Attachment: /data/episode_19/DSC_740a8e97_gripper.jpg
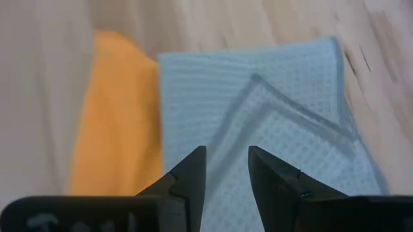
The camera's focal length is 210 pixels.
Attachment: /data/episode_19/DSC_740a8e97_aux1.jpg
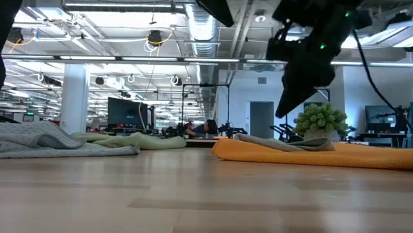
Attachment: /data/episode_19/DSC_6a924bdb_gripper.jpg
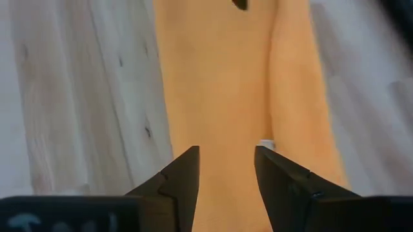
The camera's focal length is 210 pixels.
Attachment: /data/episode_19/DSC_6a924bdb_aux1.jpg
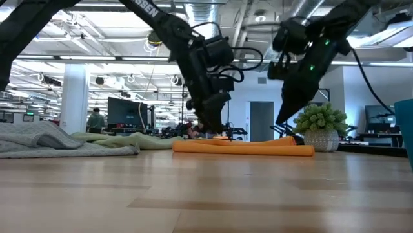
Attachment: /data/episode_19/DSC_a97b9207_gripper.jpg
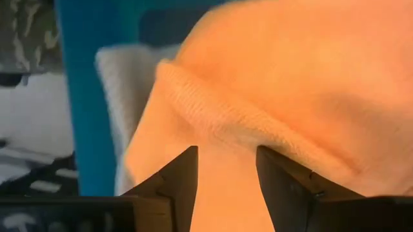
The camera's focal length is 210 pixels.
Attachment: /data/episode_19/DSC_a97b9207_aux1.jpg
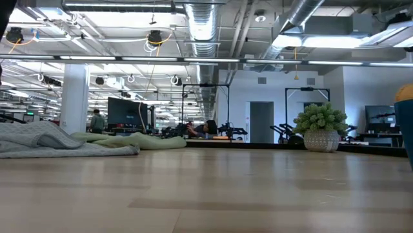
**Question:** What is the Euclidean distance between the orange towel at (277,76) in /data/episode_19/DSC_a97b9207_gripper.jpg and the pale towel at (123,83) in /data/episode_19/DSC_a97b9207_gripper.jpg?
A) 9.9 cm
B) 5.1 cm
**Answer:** A) 9.9 cm

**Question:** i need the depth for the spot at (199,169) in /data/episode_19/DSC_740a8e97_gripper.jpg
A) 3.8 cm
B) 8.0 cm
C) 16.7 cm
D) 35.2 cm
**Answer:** B) 8.0 cm

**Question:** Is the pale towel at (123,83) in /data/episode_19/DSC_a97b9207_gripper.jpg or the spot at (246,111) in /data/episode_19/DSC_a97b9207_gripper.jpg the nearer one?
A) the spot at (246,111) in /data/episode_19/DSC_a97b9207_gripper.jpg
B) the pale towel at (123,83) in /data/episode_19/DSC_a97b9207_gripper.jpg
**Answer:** A) the spot at (246,111) in /data/episode_19/DSC_a97b9207_gripper.jpg

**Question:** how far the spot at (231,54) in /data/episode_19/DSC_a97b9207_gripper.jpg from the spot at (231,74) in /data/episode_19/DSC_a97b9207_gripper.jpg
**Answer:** 1.1 cm

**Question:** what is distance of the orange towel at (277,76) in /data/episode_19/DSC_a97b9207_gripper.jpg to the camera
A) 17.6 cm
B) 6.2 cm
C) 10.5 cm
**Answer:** C) 10.5 cm

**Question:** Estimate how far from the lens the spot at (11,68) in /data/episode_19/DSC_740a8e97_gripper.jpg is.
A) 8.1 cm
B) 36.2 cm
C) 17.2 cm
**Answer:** C) 17.2 cm

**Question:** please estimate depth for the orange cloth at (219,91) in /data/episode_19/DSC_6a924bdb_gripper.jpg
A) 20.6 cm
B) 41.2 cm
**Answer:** A) 20.6 cm

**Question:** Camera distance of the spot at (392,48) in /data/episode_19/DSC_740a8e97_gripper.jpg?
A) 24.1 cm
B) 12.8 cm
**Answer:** A) 24.1 cm

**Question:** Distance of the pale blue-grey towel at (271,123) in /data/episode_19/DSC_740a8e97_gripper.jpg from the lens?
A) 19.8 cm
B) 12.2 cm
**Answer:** A) 19.8 cm

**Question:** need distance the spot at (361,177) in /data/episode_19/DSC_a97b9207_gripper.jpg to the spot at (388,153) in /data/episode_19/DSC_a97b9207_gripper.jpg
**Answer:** 1.7 cm

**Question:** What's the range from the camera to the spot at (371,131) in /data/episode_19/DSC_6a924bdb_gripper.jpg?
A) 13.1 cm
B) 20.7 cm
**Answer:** B) 20.7 cm

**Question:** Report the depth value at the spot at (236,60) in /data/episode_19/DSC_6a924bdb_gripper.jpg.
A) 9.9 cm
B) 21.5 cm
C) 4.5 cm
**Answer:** B) 21.5 cm

